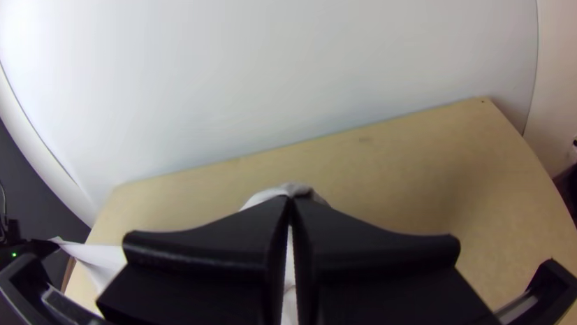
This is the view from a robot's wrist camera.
Query: how far between the surface at <161, 121> and the surface at <110, 121>
a) 8 inches b) 2 inches c) 4 inches d) 1 inch
Result: a) 8 inches
Query: Can you estimate how far the surface at <462, 237> is from the surface at <391, 116>?
a) 60 inches b) 28 inches c) 13 inches d) 6 inches
Result: c) 13 inches
Query: is the camera less than 18 inches away from the surface at <462, 237>
a) Yes b) No
Result: a) Yes
Query: Can you tell if the surface at <161, 121> is more than 9.1 inches away from the camera?
a) No b) Yes
Result: b) Yes
Query: Distance between the surface at <268, 93> and the surface at <159, 31> please
a) 11 inches b) 3 inches c) 20 inches d) 6 inches
Result: a) 11 inches
Query: the surface at <115, 149> further from lens than the surface at <268, 93>
a) No b) Yes
Result: b) Yes
